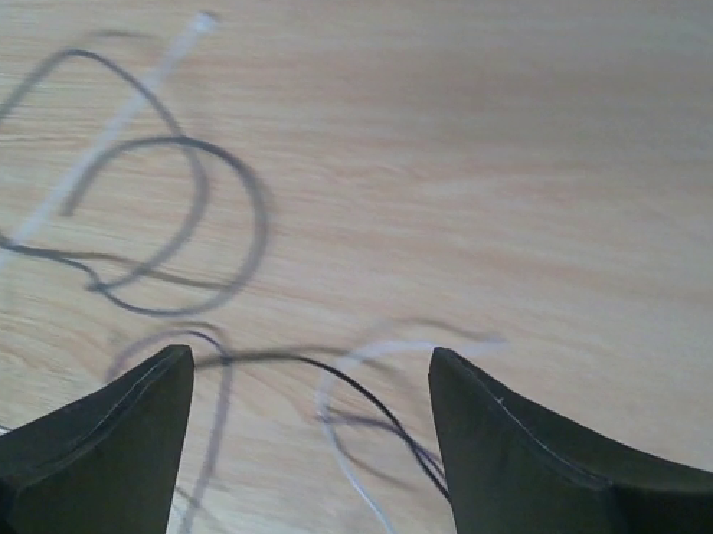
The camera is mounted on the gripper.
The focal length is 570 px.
**Question:** Kindly provide the distance between the point at (59, 65) and the point at (333, 77). (Unit: inches) Leave out the unit.
**Answer:** 6.2

**Question:** closer one? the point at (20, 310) / the point at (683, 305)
**Answer:** point at (683, 305)

**Question:** What is the range offset of the point at (59, 65) behind the point at (631, 481), in inches? Leave out the unit.
**Answer:** 9.7

**Question:** Range to the point at (205, 243), in inches? Leave out the unit.
**Answer:** 11.6

**Question:** What distance is the point at (333, 77) from the camera at, in inches? Leave out the unit.
**Answer:** 11.4

